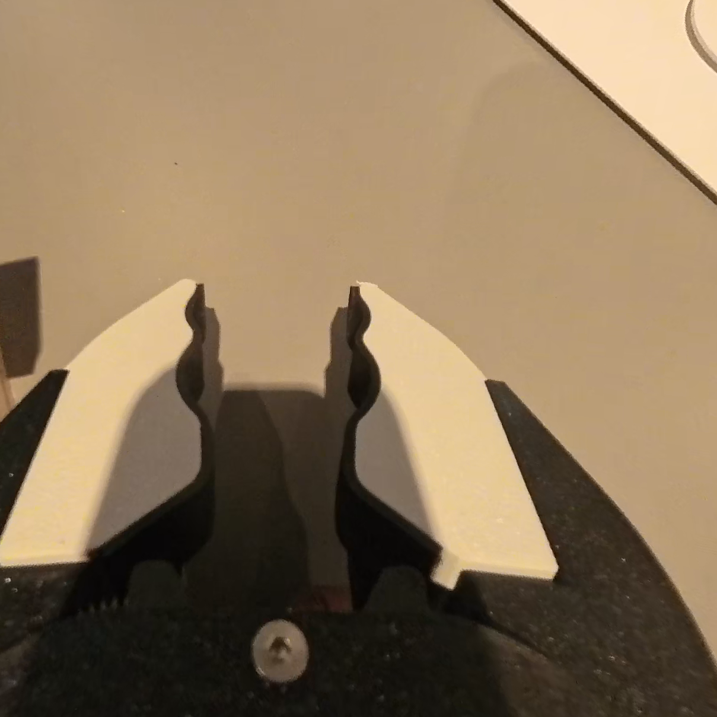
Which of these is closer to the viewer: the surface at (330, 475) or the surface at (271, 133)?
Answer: the surface at (330, 475)
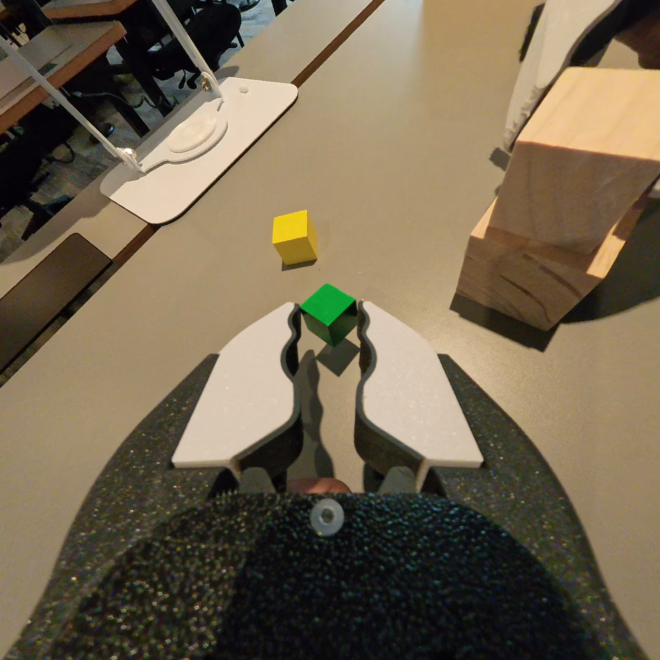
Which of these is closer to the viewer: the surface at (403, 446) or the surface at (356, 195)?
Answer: the surface at (403, 446)
